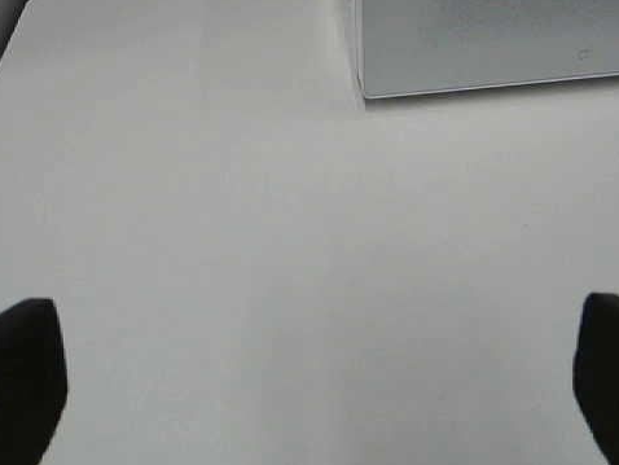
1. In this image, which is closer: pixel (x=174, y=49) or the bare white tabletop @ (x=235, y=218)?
The bare white tabletop @ (x=235, y=218).
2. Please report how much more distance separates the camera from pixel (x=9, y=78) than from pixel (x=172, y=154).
79 millimeters.
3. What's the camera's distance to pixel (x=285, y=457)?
365 millimeters.
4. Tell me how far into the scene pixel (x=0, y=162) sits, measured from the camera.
524 millimeters.
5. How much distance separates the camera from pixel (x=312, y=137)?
506 millimeters.
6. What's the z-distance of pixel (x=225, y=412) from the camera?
383 millimeters.
